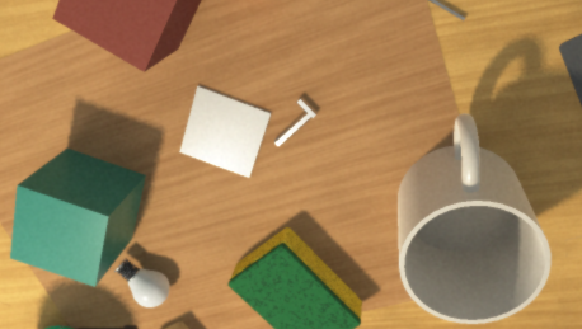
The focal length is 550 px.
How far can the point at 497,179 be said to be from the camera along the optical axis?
12.73 inches

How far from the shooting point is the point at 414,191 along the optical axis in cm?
34.4

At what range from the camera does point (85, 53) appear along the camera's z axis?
0.38 m

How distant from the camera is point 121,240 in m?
0.41

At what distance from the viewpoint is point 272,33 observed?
356mm

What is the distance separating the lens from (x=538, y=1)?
1.053 ft

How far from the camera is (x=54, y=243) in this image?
1.243 ft

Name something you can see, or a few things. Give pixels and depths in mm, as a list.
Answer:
- tile (224, 131): 389 mm
- sponge (296, 292): 406 mm
- mug (469, 241): 392 mm

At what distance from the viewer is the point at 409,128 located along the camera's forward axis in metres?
0.37
